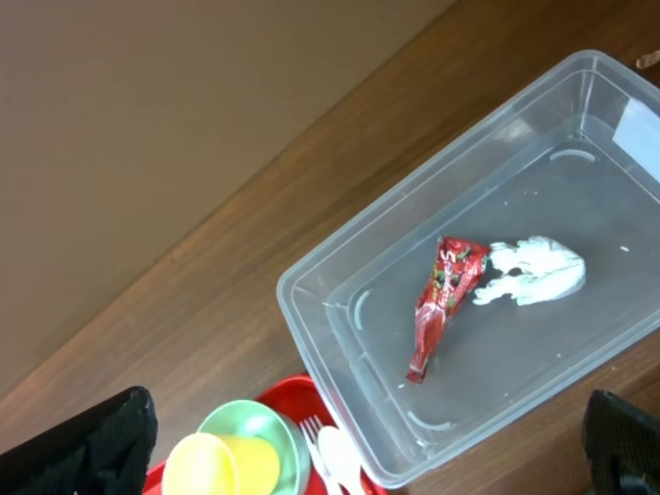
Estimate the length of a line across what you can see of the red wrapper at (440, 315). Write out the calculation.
Real span: about 13.3 cm
Edge pixels: (416, 382), (467, 241)
Apparent span = sqrt((467 - 416)^2 + (382 - 241)^2) = 150 px
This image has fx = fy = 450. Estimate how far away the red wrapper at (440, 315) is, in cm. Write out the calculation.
Depth = focal length * real span / apparent span = 450 * 13.3 / 150 = 39.9 cm
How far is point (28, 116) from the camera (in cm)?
35.6
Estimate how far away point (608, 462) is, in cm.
8.6
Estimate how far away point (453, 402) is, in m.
0.391
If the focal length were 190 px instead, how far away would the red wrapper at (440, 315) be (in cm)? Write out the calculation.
Depth = focal length * real span / apparent span = 190 * 13.3 / 150 = 16.8 cm
